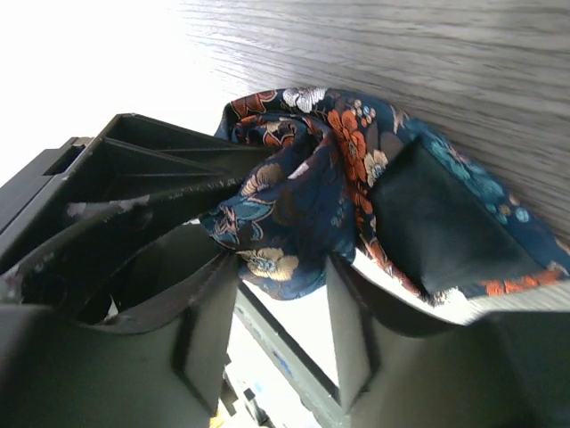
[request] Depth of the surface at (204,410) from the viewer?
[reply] 9.3 cm.
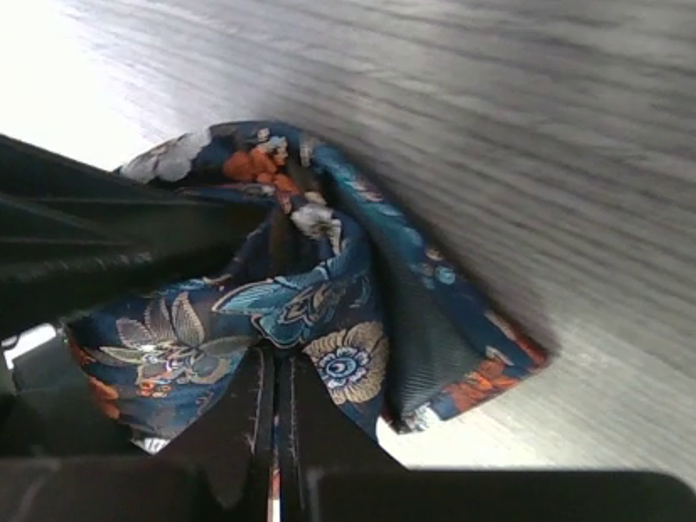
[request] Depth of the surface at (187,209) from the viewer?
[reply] 15.0 cm.
